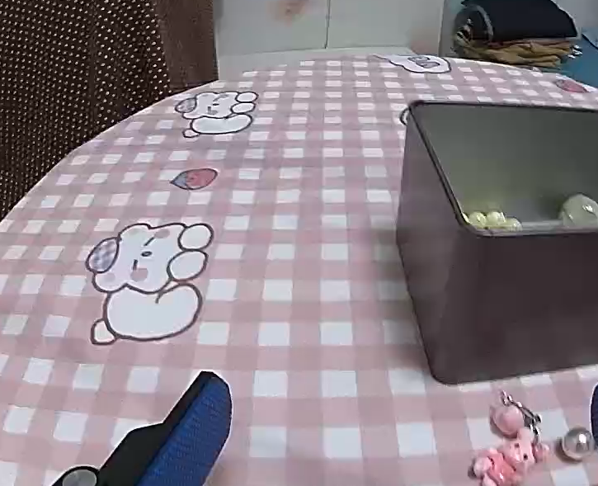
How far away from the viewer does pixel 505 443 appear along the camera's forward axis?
147 millimetres

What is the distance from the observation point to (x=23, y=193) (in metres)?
0.838

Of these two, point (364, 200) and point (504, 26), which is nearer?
point (364, 200)

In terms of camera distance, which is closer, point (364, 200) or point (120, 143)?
point (364, 200)

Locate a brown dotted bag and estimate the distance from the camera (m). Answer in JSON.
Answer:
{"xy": [57, 41], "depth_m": 0.668}

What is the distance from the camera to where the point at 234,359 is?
185 millimetres

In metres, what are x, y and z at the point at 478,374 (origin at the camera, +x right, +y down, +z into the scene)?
(0.062, 0.047, 0.167)

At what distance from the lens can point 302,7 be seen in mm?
1401

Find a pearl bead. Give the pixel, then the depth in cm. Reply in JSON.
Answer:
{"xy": [578, 441], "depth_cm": 14.1}

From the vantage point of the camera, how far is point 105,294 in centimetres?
21.5

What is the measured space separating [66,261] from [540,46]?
1394 millimetres

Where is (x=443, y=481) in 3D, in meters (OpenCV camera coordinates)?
(0.042, 0.075, 0.141)

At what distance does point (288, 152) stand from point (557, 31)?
1.300 metres

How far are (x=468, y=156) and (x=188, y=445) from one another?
0.175 metres

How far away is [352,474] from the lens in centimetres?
14.6

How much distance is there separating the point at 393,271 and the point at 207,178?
0.414ft

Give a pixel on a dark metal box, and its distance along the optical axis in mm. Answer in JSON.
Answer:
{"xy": [576, 313], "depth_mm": 149}

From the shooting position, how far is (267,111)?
1.183 feet

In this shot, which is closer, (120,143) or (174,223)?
(174,223)

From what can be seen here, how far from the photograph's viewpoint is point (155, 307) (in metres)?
0.209

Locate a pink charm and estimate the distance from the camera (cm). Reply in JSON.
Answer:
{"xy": [506, 458], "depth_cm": 14.2}

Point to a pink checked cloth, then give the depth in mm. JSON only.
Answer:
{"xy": [288, 338], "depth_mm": 193}
